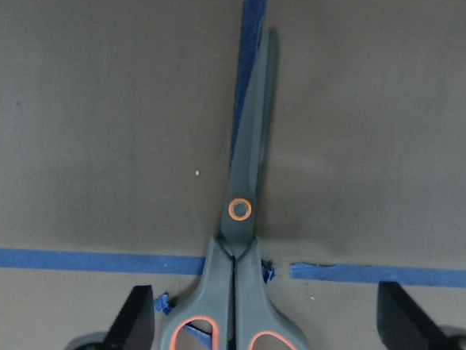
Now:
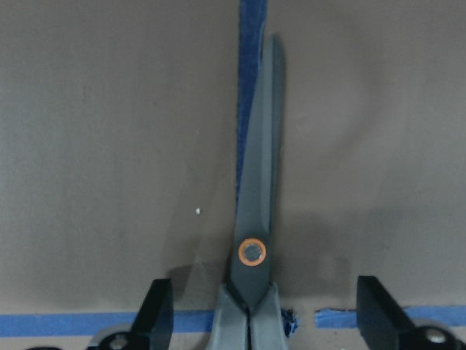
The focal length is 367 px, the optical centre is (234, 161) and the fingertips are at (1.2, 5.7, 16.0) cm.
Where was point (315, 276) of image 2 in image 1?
[291, 234]
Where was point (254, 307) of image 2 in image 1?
[239, 255]
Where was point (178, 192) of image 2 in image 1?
[182, 156]
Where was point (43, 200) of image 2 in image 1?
[69, 156]
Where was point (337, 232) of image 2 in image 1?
[312, 198]
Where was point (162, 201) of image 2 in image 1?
[168, 162]
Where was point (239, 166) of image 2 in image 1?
[234, 137]
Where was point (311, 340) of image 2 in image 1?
[285, 287]
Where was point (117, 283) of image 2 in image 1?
[127, 229]
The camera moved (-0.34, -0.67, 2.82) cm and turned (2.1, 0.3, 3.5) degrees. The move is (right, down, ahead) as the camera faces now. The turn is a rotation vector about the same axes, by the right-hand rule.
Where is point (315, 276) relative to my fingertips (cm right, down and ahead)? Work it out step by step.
Match in image 1: (291, 234)
Lens distortion: small
With the camera's turn undone = (291, 234) rotated by (-2.1, -0.3, -3.5) degrees = (294, 244)
Disparity in y = 244 - 276 = -32 px
Pixels from centre = 244 - 161 = 83 px
Depth = (focal length * move down - pixels from centre * move ahead) / disparity = (367 * (-0.67) - 83 * 2.82) / (-32) = (-245.89 - 234.06) / (-32) = -479.95 / (-32) = 15.0 cm
Right of the camera = (x - centre x) * depth / focal length = (315 - 234) * 15.0 / 367 = 3.3 cm
Down from the camera = (y - centre y) * depth / focal length = (276 - 161) * 15.0 / 367 = 4.7 cm
From the fingertips = (right, down, depth) - fingertips = (3.3, 4.7, 15.0) - (1.2, 5.7, 16.0) = (2.1, -1.0, -1.0) cm
Would closing now pinch that exact spot? maybe
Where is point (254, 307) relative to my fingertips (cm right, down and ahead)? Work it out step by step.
Match in image 1: (239, 255)
Lens distortion: small
With the camera's turn undone = (239, 255) rotated by (-2.1, -0.3, -3.5) degrees = (243, 269)
Disparity in y = 269 - 307 = -38 px
Pixels from centre = 269 - 161 = 108 px
Depth = (focal length * move down - pixels from centre * move ahead) / disparity = (367 * (-0.67) - 108 * 2.82) / (-38) = (-245.89 - 304.56) / (-38) = -550.45 / (-38) = 14.5 cm
Right of the camera = (x - centre x) * depth / focal length = (254 - 234) * 14.5 / 367 = 0.8 cm
Down from the camera = (y - centre y) * depth / focal length = (307 - 161) * 14.5 / 367 = 5.8 cm
From the fingertips = (right, down, depth) - fingertips = (0.8, 5.8, 14.5) - (1.2, 5.7, 16.0) = (-0.4, 0.1, -1.5) cm
Would closing now pinch that exact spot? yes
